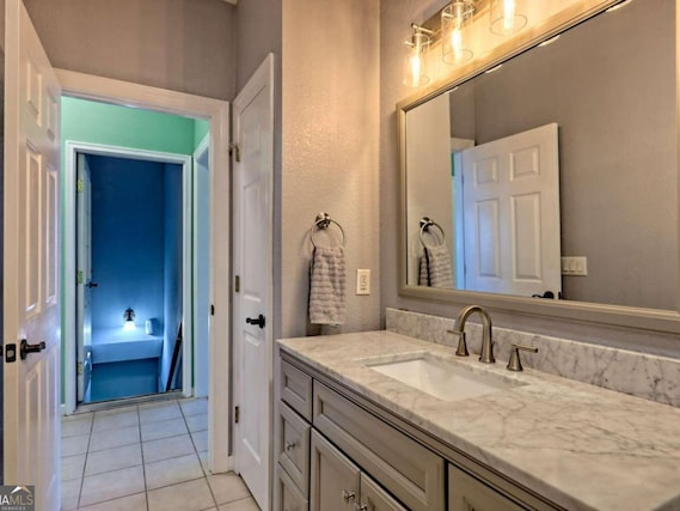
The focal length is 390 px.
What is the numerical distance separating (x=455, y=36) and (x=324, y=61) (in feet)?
1.99

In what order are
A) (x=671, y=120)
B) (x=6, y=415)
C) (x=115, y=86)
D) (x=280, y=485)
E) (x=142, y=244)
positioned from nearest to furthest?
1. (x=671, y=120)
2. (x=6, y=415)
3. (x=280, y=485)
4. (x=115, y=86)
5. (x=142, y=244)

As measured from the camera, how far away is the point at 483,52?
1.41m

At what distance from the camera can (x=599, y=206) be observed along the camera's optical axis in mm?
1079

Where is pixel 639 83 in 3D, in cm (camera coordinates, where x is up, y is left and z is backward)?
(44, -77, -99)

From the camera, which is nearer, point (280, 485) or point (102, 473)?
point (280, 485)

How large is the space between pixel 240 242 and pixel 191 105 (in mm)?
840

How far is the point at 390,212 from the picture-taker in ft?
6.15

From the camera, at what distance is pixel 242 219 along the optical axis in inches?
86.0

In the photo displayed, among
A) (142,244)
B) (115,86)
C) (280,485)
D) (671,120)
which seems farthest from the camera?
(142,244)

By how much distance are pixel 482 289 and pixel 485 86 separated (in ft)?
2.42

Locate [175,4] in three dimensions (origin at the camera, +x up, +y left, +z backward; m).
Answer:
(1.44, 0.94, -2.22)

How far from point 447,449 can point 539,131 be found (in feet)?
3.30

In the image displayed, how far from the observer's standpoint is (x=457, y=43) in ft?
4.83

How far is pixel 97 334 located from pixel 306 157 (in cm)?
466

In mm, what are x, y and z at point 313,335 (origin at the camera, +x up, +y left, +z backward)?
(-363, 119, -1756)

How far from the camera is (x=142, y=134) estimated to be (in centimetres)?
319

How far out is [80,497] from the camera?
195 cm

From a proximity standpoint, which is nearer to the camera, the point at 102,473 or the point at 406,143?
the point at 406,143

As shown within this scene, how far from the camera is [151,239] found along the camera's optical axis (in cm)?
543

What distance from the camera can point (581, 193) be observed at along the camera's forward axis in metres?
1.12

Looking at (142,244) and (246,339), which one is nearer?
(246,339)

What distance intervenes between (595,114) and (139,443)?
2.95 meters
